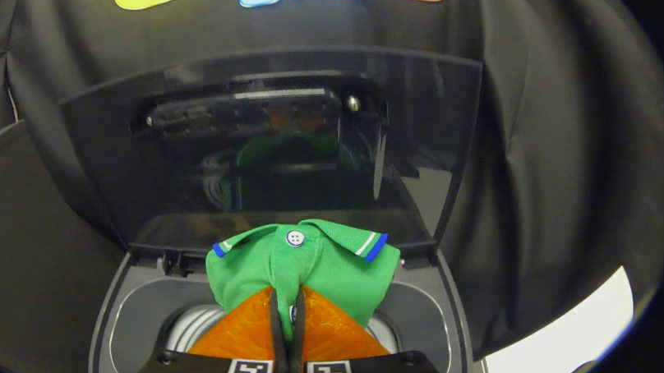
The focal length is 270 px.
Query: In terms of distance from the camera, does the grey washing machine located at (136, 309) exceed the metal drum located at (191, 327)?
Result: no
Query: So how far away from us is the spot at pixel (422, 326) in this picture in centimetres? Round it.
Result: Around 21 cm.
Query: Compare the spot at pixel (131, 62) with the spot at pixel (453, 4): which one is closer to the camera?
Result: The spot at pixel (131, 62), it seems.
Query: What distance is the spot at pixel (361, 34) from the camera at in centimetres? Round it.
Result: The camera is 61 cm from the spot at pixel (361, 34).
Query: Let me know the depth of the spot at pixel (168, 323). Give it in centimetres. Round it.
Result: About 22 cm.
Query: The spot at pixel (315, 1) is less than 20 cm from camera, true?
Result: no
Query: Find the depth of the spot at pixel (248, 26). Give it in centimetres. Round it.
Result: Maybe 55 cm.
